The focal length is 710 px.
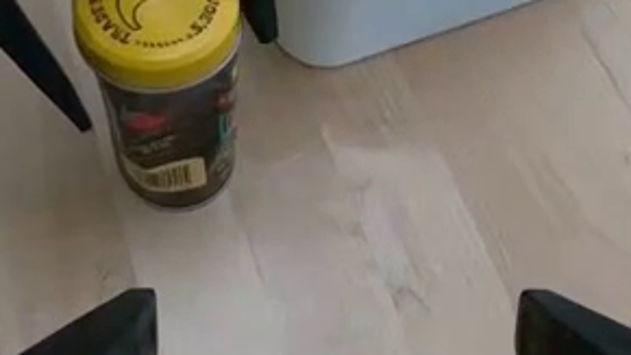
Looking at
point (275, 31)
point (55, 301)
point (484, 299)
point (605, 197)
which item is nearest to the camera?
point (275, 31)

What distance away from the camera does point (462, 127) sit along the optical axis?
1.055 ft

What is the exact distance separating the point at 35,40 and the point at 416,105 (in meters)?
0.180

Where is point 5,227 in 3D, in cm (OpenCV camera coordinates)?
(-12.5, 2.0, 27.6)

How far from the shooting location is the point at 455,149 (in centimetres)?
31.6

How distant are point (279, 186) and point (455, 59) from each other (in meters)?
0.107

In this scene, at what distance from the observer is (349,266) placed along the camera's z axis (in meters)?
0.288

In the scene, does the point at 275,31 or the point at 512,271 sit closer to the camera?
the point at 275,31

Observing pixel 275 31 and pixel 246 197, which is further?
pixel 246 197

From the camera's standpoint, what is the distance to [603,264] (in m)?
0.302

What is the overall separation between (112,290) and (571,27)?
0.817 feet

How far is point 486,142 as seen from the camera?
320 mm

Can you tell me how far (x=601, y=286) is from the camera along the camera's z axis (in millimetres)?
298

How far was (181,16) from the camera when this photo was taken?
7.78 inches

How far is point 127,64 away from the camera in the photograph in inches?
7.64

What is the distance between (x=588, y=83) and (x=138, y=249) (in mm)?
221

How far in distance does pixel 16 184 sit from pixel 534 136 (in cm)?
22.7

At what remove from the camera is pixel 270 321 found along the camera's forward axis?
27.4cm

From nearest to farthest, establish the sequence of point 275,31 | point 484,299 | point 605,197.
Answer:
point 275,31 < point 484,299 < point 605,197

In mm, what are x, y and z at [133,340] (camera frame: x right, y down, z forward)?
(-23, 21, 88)

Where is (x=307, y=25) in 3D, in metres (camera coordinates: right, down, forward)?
(-0.004, -0.063, 0.293)

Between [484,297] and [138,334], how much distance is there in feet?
0.726

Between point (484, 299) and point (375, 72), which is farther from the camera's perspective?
point (375, 72)
